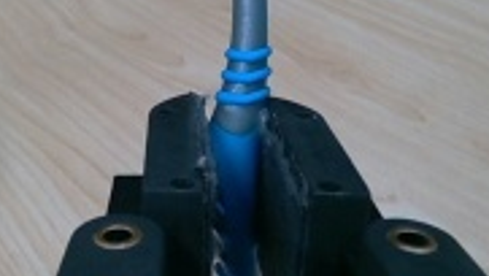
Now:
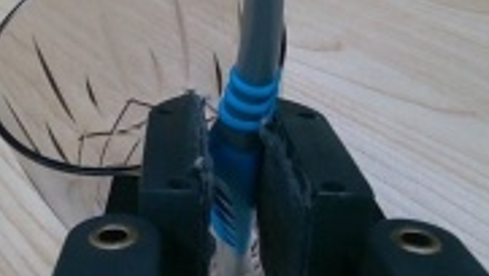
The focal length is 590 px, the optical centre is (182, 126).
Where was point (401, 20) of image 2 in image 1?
[451, 177]
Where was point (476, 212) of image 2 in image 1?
out of view
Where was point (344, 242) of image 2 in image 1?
on the gripper
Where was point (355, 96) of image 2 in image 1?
hidden
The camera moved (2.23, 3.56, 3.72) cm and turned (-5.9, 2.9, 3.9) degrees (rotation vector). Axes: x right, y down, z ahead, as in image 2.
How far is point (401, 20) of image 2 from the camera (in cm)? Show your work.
Match in image 1: (451, 177)
Lens distortion: small
With the camera's turn undone = (451, 177) rotated by (5.9, -2.9, -3.9) degrees = (416, 99)
Shift in y = 99 − 20 = 79 px
Pixels from centre = 99 − 126 = -27 px
Depth = (focal length × move down − pixels from centre × move ahead) / shift = (590 × 3.56 − (-27) × 3.72) / 79 = (2100.4 − (-100.44)) / 79 = 2200.84 / 79 = 27.9 cm
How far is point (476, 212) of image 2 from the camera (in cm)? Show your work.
Match in image 1: out of view, so can't triangulate
Estimated depth ≈ 21.5 cm
